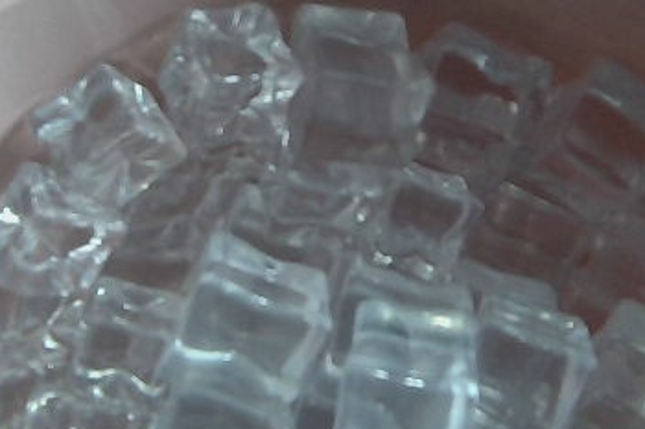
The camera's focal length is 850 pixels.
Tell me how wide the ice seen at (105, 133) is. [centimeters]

2.3 centimetres.

